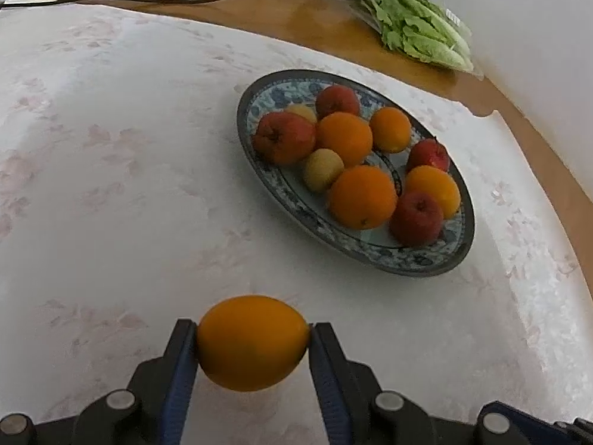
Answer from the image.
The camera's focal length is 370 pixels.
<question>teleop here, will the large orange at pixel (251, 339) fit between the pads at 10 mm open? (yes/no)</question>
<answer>no</answer>
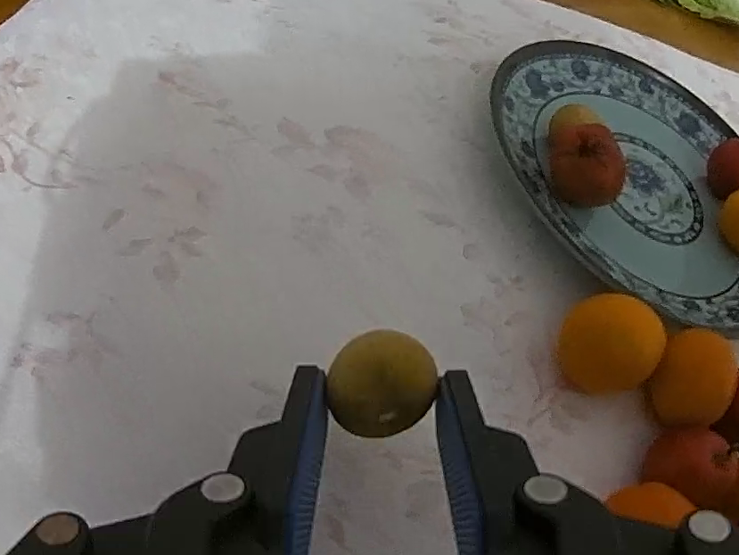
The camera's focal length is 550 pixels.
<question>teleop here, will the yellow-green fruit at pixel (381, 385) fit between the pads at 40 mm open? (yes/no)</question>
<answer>yes</answer>
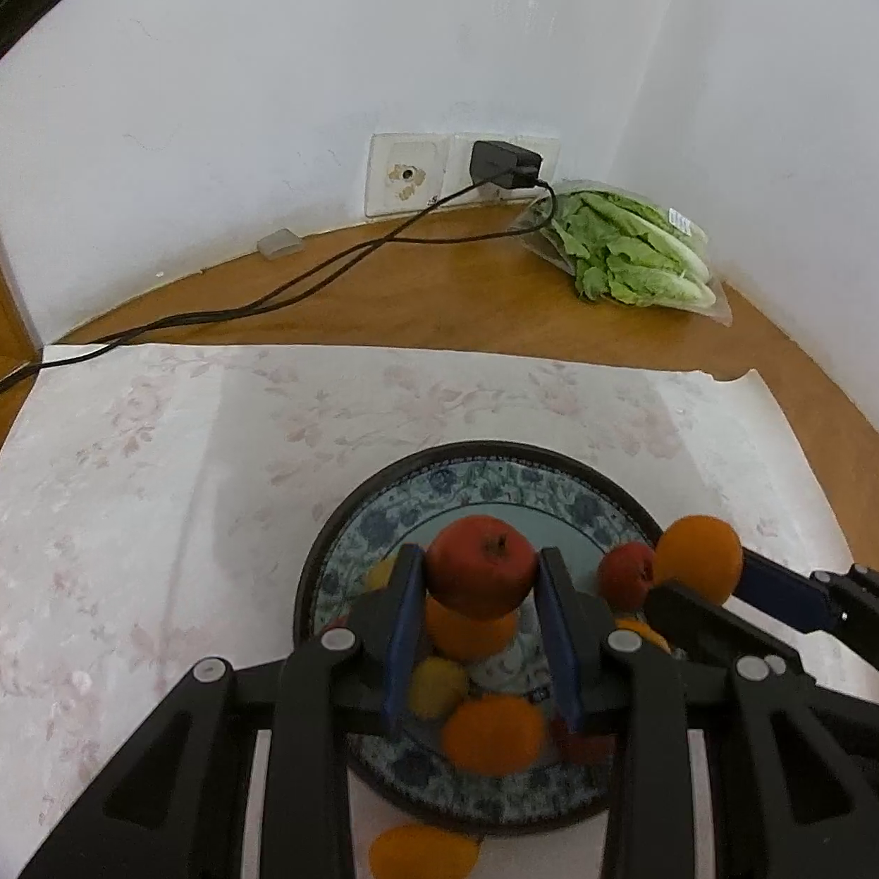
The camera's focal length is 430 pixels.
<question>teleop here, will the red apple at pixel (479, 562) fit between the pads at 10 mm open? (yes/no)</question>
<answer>no</answer>
